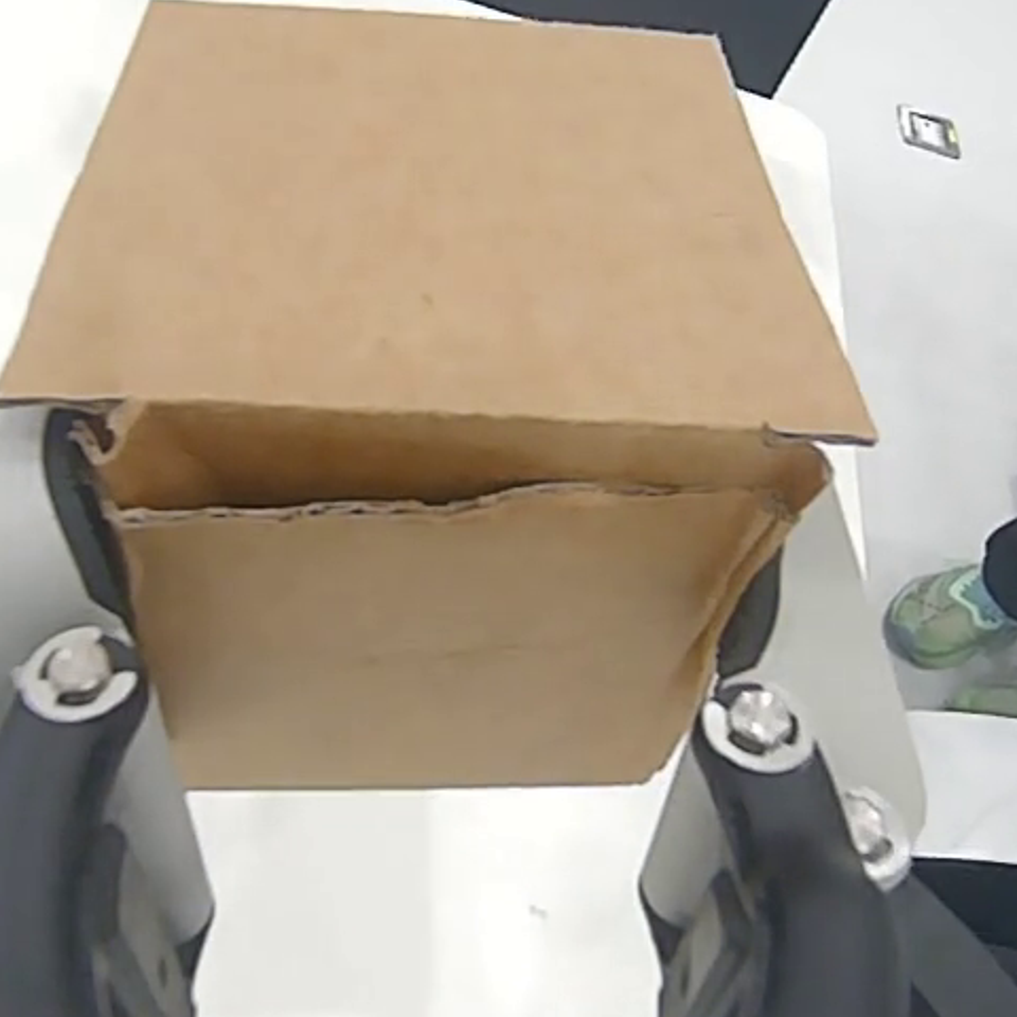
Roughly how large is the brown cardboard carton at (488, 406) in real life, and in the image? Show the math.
Real span ≈ 8.3 cm
Edge pixels: (0, 385), (868, 423)
Span in pixels = √((868 − 0)² + (423 − 385)²) = 869 px
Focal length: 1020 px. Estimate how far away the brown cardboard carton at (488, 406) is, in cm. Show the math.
Depth = focal length × real span / span in pixels = 1020 × 8.3 / 869 = 9.7 cm
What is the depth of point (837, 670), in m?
0.096
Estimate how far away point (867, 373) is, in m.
1.554
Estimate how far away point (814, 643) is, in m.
0.098
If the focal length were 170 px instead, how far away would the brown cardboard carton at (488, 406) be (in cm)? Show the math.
Depth = focal length × real span / span in pixels = 170 × 8.3 / 869 = 1.6 cm
